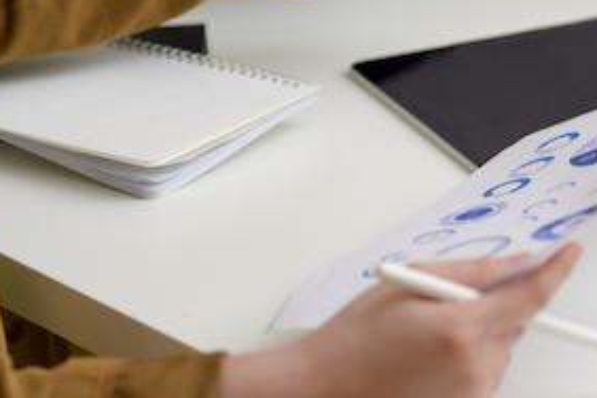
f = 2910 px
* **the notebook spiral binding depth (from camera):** 1.8 metres.
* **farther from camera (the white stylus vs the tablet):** The tablet.
